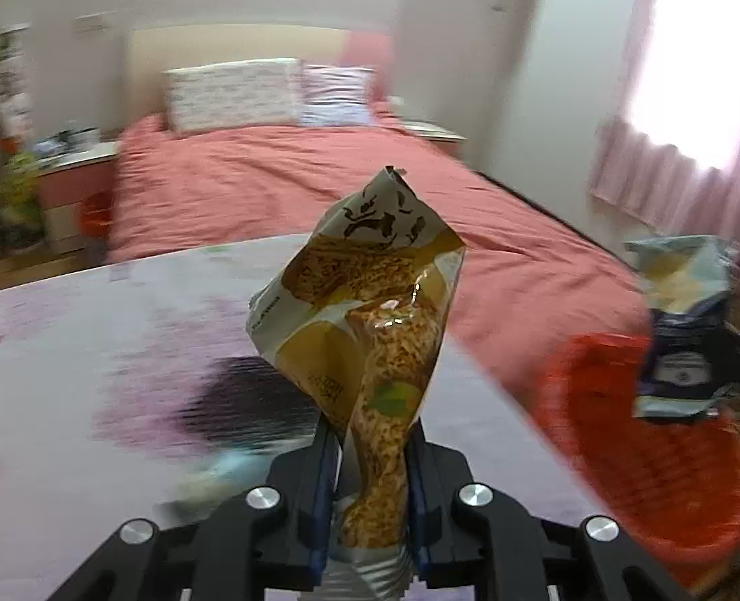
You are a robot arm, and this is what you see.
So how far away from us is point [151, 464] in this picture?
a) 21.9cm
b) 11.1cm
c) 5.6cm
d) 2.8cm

a

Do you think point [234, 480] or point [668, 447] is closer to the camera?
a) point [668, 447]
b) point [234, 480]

b

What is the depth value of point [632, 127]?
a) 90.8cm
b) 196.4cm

b

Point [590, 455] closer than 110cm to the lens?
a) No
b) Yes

b

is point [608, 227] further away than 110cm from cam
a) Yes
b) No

a

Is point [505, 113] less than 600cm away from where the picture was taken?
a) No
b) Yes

b

